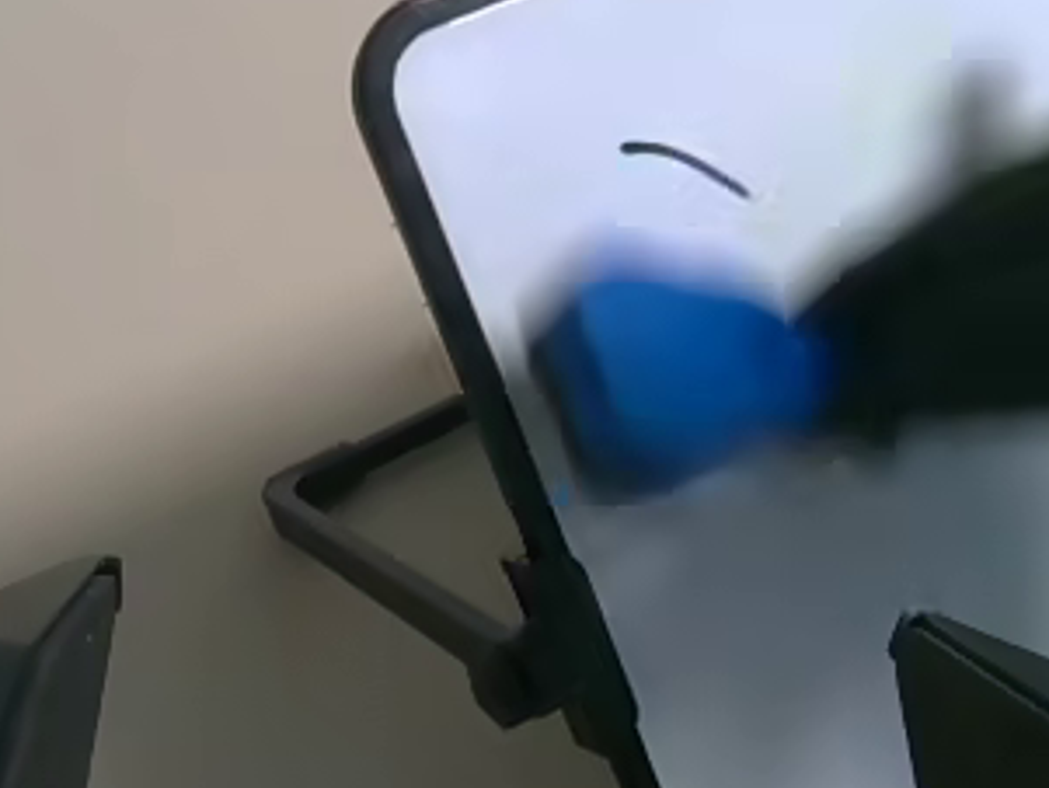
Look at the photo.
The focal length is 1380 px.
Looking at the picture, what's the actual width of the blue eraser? That'd be about 3.8 cm.
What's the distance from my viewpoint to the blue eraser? Estimated at 20.0 cm.
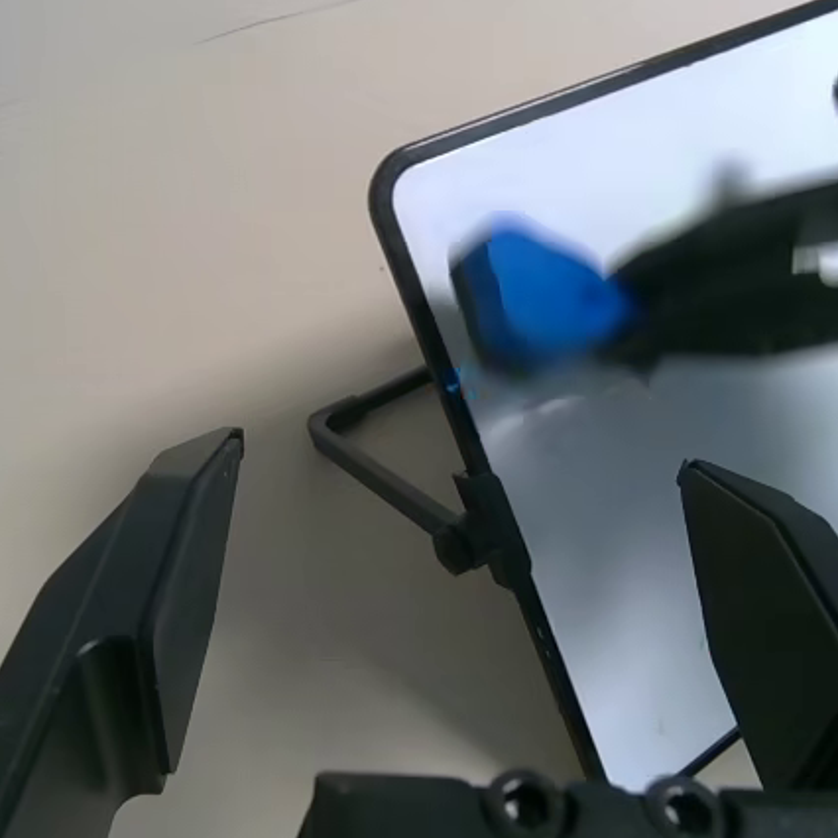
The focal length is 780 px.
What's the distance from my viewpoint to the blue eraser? Estimated at 19.0 cm.
